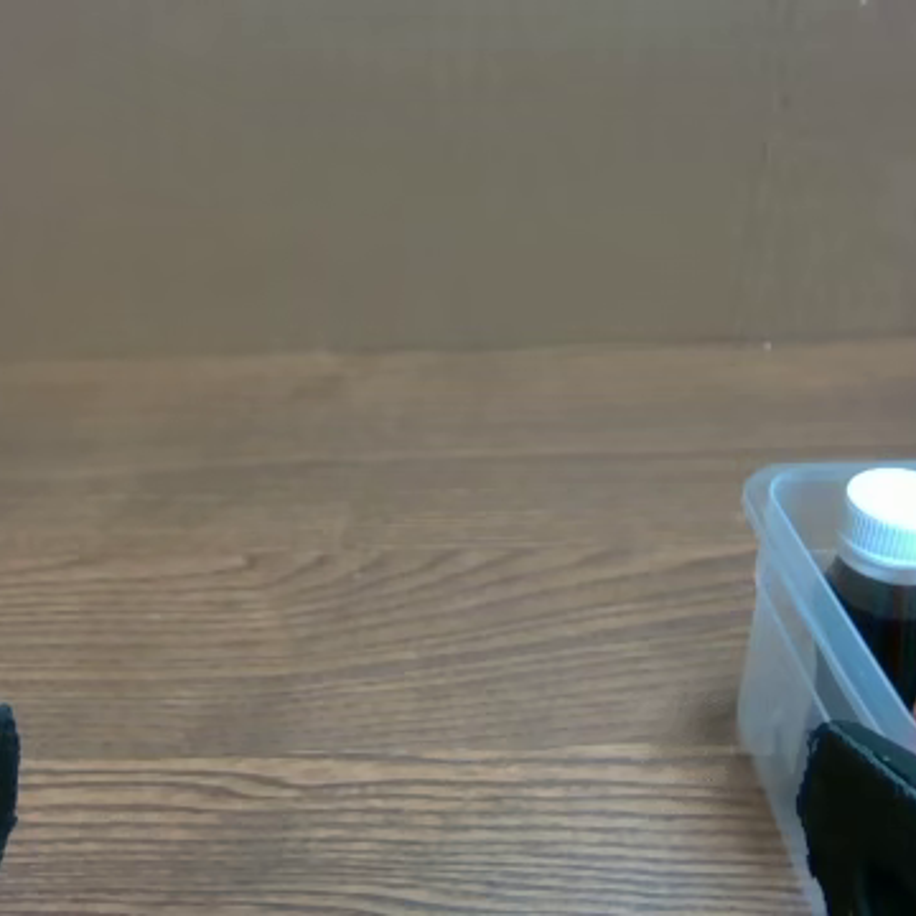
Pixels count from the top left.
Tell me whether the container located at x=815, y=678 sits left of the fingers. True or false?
False.

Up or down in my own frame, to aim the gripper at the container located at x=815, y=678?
Down.

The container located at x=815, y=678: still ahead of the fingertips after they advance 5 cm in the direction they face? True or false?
True.

